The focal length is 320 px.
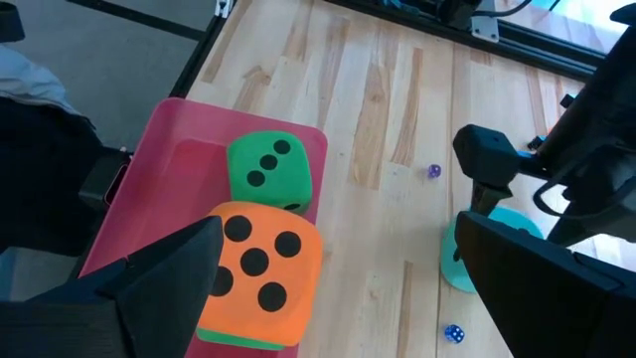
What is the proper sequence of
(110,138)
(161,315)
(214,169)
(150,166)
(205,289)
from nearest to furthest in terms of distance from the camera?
(161,315), (205,289), (150,166), (214,169), (110,138)

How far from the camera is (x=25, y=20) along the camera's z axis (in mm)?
1373

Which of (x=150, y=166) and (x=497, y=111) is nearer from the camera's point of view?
(x=150, y=166)

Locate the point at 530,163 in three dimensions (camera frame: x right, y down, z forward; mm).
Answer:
(182, -12, 273)

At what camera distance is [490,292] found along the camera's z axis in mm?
91

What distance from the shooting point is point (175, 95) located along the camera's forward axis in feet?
1.38

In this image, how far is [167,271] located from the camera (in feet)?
0.24

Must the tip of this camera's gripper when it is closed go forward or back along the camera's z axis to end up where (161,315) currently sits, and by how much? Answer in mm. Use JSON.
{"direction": "back", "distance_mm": 37}

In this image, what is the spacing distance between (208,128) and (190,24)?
4.613 ft

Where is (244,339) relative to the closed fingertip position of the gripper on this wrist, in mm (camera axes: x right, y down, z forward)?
(-52, 75, 77)

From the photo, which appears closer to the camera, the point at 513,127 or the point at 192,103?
the point at 192,103

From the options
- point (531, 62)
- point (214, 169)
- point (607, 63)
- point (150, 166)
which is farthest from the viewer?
point (531, 62)

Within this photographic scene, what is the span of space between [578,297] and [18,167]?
649 mm

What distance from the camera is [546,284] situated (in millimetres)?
71

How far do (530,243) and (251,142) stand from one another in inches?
10.69

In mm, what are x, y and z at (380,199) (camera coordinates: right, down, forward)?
(81, 27, 411)

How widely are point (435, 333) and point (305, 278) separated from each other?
0.23 metres

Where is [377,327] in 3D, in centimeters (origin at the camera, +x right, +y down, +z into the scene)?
(6.5, 16.0, 34.5)

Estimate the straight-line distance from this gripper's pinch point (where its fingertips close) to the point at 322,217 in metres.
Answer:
0.28

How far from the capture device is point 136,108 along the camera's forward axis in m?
1.28

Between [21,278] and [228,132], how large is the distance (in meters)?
1.05

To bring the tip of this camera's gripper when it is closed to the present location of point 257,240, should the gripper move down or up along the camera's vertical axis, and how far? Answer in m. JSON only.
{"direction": "down", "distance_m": 0.020}

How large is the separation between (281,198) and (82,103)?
1.33 meters

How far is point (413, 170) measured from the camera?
43.9 cm

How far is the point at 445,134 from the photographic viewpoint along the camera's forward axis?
47.6 cm

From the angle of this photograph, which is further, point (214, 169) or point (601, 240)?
point (601, 240)

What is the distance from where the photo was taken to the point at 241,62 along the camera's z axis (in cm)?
46.6
